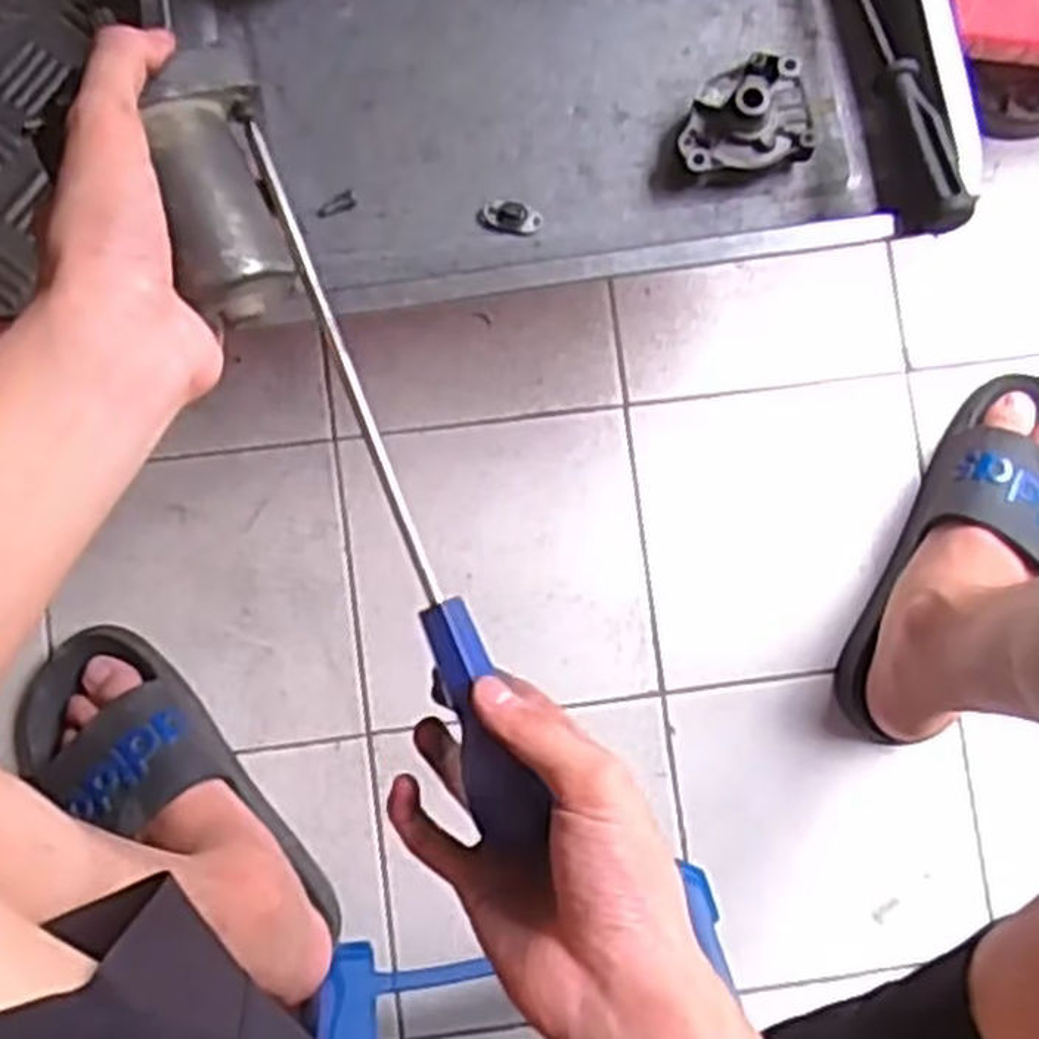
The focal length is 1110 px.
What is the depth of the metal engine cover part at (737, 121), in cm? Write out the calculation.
Opposite edges: (677, 137), (815, 136)
Physical size ≈ 7.1 cm
Size in the image = √((815 − 677)² + (137 − 136)²) = 138 px
Depth = focal length × physical size / size in the image = 1110 × 7.1 / 138 = 57.1 cm
